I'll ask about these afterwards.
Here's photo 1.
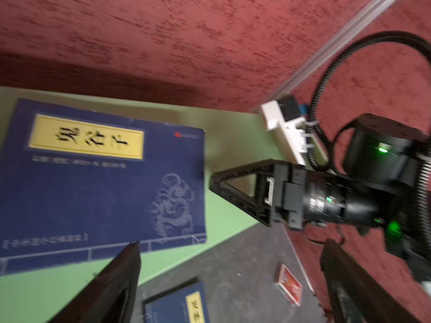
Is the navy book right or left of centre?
left

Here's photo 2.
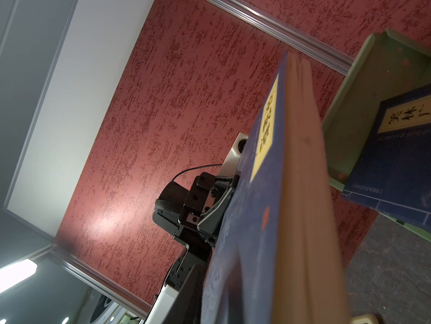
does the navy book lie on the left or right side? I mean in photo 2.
right

